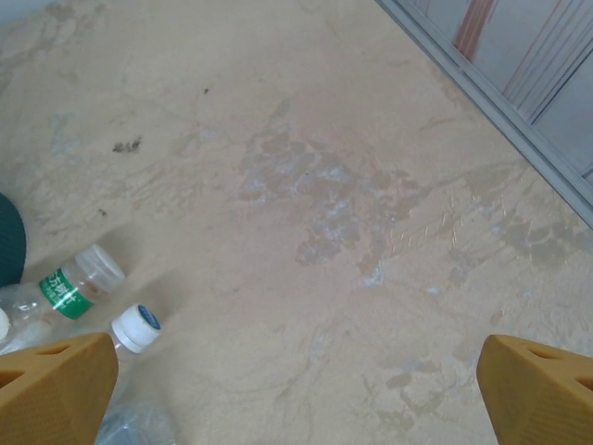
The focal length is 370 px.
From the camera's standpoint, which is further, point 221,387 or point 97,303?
point 97,303

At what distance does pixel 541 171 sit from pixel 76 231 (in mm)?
443

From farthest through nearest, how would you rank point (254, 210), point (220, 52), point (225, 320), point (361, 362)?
point (220, 52), point (254, 210), point (225, 320), point (361, 362)

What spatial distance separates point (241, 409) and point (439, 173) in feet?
0.839

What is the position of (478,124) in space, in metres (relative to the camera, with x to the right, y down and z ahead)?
(0.173, -0.089, 0.340)

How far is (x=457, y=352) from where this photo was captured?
27.1 cm

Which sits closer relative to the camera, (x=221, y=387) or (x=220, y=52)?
(x=221, y=387)

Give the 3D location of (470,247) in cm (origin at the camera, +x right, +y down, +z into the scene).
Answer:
(14.5, 2.3, 29.9)

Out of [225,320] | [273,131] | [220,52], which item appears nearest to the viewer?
[225,320]

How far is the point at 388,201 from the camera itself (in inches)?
12.64

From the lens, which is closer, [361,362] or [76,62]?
[361,362]

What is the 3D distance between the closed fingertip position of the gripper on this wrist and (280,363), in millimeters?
203

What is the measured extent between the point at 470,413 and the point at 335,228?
6.62 inches

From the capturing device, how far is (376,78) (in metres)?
0.372

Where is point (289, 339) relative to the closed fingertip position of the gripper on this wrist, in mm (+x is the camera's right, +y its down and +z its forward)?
(-4, 60, 193)

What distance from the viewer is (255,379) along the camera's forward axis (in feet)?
0.916

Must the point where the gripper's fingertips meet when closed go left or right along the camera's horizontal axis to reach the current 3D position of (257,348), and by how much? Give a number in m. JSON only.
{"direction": "left", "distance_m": 0.030}

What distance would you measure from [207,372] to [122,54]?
367mm

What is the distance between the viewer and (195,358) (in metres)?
0.290

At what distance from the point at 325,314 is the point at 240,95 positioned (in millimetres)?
239

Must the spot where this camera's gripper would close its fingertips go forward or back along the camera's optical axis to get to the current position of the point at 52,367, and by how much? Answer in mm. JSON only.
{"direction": "back", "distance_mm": 22}

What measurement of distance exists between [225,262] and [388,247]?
0.140m

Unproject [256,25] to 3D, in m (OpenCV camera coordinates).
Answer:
(-0.044, -0.224, 0.417)

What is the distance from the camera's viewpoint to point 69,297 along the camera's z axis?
0.279m

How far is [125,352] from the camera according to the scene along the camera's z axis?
0.853 ft

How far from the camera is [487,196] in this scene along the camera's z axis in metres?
0.313

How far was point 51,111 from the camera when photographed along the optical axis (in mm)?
402
